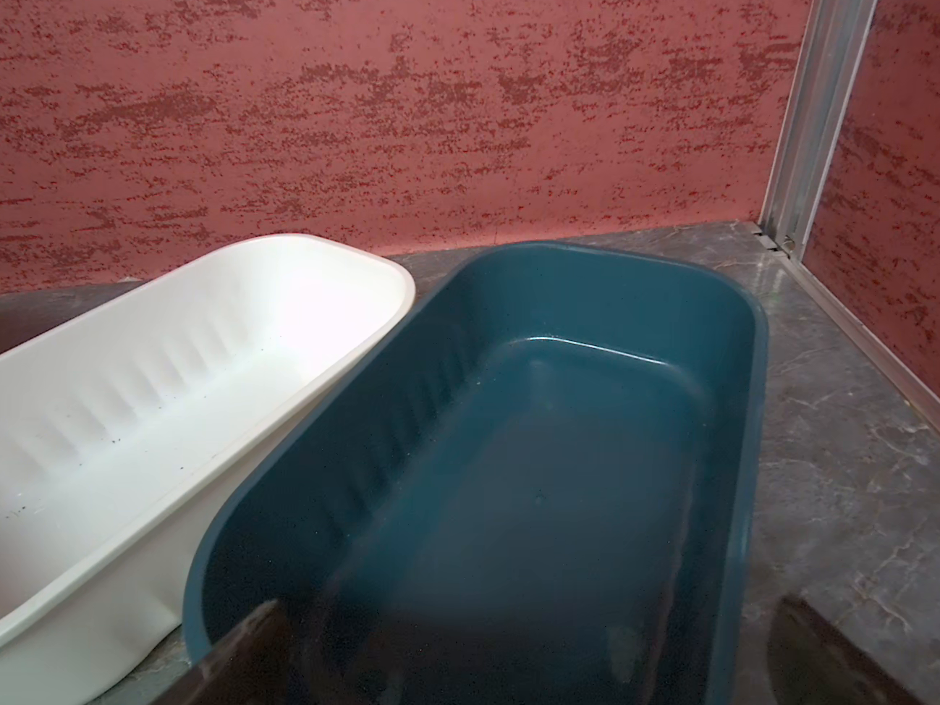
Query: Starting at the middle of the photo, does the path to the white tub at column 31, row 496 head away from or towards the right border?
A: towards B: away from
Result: B
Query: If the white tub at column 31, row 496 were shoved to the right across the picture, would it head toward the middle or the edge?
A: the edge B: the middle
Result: B
